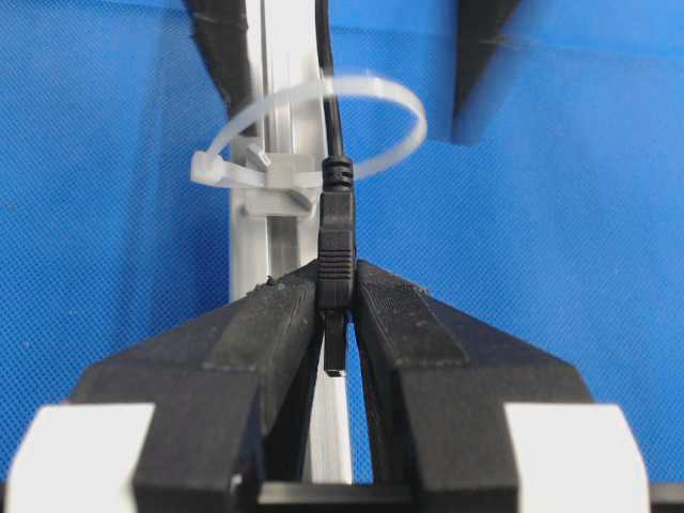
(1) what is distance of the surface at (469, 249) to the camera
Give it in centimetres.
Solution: 23.0 centimetres
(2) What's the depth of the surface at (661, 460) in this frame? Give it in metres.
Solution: 0.205 metres
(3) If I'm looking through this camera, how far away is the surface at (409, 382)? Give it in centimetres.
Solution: 7.3 centimetres
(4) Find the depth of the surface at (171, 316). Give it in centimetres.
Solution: 20.3 centimetres
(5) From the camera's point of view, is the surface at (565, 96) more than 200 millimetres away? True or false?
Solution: true
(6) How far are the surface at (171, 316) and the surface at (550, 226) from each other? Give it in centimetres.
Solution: 13.4 centimetres
